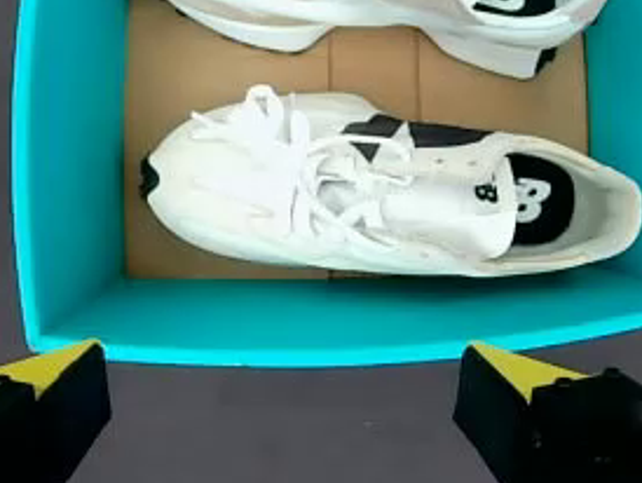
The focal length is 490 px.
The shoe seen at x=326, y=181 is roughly 8.3 centimetres across.
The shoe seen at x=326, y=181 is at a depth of 25.4 centimetres.
